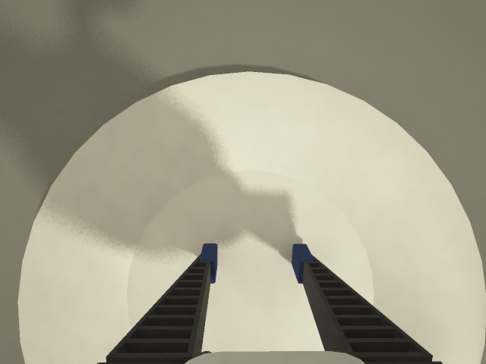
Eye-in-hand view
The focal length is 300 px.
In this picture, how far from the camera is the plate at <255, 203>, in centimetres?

16.1 centimetres

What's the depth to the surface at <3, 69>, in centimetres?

17.0 centimetres

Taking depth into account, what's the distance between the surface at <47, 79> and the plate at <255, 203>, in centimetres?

13.5 centimetres

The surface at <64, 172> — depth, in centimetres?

15.0 centimetres

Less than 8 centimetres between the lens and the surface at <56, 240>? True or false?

false

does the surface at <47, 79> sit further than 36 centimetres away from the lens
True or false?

false

